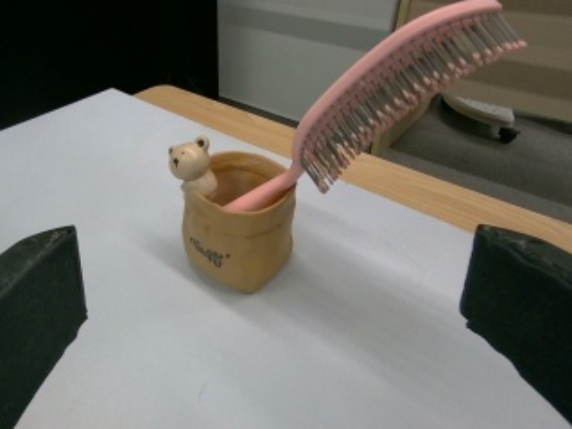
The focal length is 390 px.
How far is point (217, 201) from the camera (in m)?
0.316
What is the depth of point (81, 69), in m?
1.437
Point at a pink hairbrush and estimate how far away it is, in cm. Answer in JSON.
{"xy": [391, 90], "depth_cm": 18.7}
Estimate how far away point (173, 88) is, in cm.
65.1
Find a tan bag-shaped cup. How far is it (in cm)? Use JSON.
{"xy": [239, 237], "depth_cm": 25.1}
